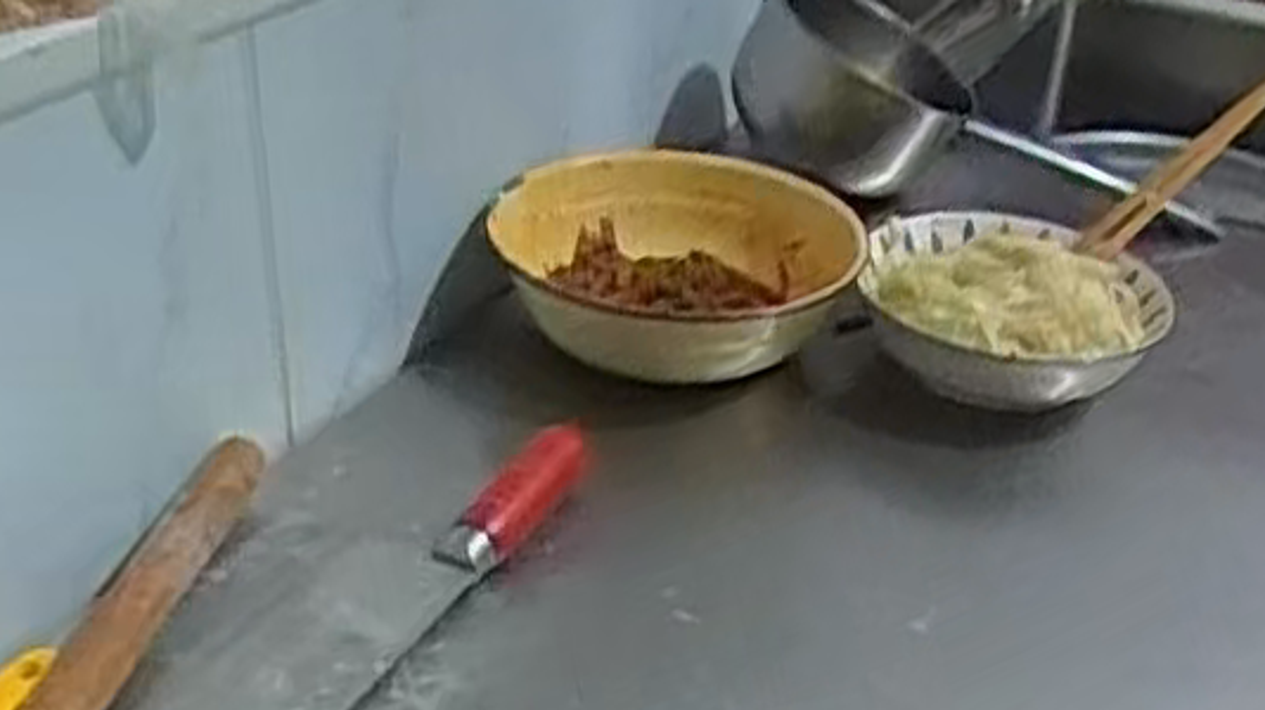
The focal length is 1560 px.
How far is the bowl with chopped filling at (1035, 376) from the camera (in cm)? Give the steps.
Edges: (863, 267), (1168, 334)
Physical size: about 18.0 cm
Apparent size = sqrt((1168 - 863)^2 + (334 - 267)^2) = 312 px
Depth = focal length * physical size / apparent size = 1560 * 18.0 / 312 = 90.0 cm
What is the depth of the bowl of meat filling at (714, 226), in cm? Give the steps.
Edges: (485, 221), (863, 264)
Physical size: about 22.1 cm
Apparent size = sqrt((863 - 485)^2 + (264 - 221)^2) = 380 px
Depth = focal length * physical size / apparent size = 1560 * 22.1 / 380 = 90.7 cm
